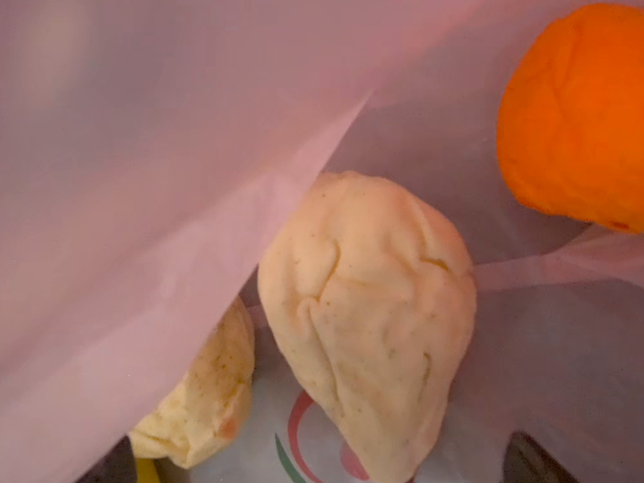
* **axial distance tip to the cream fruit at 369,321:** 29 mm
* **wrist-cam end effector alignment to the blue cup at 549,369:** not in this picture
